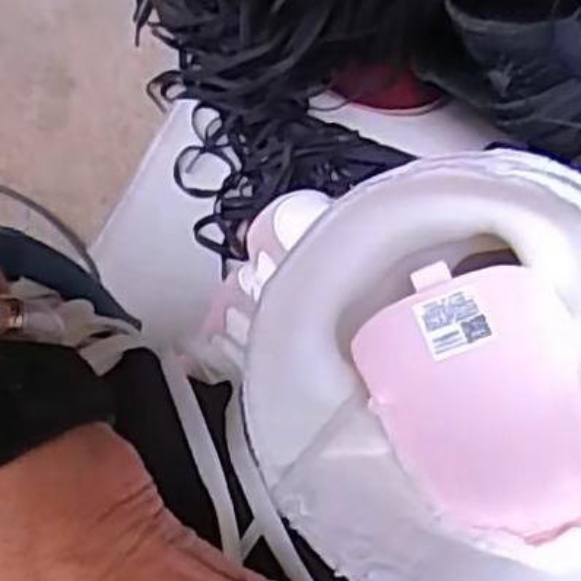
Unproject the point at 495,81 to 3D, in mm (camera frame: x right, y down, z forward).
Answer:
(144, -147, 634)

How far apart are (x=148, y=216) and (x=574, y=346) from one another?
0.504 metres

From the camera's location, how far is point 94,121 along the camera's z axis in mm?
806

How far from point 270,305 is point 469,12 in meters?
0.393

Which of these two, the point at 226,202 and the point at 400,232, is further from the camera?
the point at 226,202

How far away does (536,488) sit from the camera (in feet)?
1.012

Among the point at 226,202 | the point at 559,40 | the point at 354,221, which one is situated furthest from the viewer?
the point at 226,202

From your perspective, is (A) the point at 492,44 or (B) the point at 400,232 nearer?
(B) the point at 400,232

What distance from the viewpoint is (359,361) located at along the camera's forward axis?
34.6 centimetres

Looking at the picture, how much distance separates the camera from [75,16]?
2.764 feet

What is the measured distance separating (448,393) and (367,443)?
0.039 m

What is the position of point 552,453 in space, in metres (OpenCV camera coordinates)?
(0.092, 0.057, 0.313)

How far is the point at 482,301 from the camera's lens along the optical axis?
0.347 meters

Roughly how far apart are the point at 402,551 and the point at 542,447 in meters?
0.064

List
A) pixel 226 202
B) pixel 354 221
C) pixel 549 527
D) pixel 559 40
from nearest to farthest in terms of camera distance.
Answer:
pixel 549 527
pixel 354 221
pixel 559 40
pixel 226 202

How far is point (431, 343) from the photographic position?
13.54 inches

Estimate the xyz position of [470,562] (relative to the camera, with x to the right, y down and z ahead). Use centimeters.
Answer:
(5.9, 9.0, 29.2)

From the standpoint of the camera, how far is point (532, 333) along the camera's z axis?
33.6 centimetres

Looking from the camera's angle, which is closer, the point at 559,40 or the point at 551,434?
the point at 551,434

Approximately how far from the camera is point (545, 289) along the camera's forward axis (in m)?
0.344

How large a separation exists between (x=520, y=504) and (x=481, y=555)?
2.4 cm

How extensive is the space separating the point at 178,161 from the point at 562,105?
0.337m

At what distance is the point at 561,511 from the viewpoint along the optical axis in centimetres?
30.0
